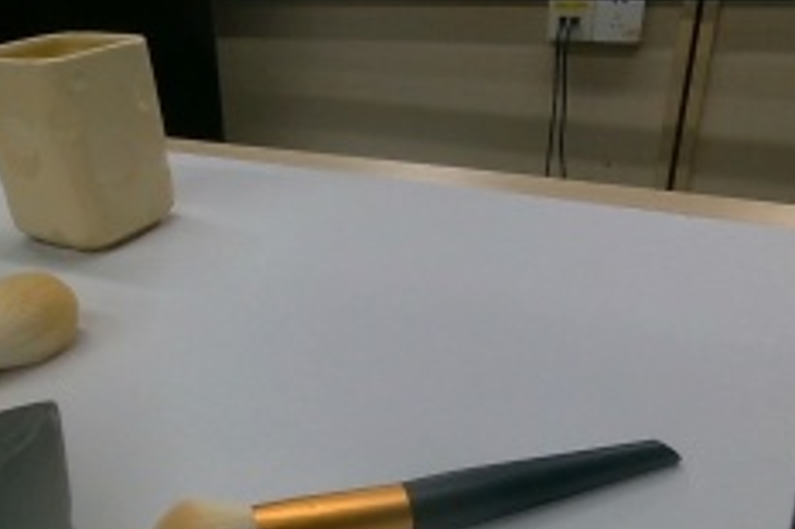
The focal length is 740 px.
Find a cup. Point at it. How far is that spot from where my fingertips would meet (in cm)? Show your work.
Where the fingertips would meet: pixel (419, 421), depth ≈ 11.2 cm
Cup: pixel (63, 87), depth ≈ 38.6 cm
Ahead = object depth - fingertip depth = 38.6 - 11.2 = 27.4 cm
Right of the fingertips ≈ -16.4 cm
Down from the fingertips ≈ -15.8 cm
Total distance = √(ahead² + right² + down²) = √(27.4² + (-16.4)² + (-15.8)²) = 35.6 cm
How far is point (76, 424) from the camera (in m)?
0.290
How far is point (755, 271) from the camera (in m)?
0.368
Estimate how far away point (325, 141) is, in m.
1.730
